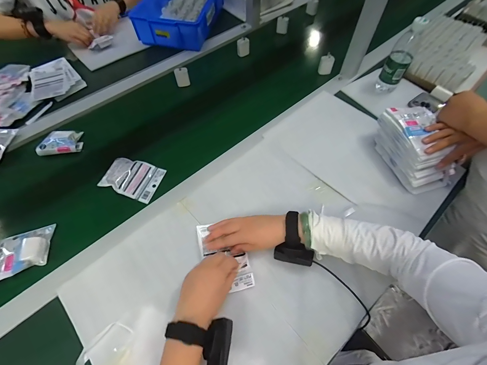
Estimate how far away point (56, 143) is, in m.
0.622
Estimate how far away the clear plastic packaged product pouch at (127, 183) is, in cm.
58.0
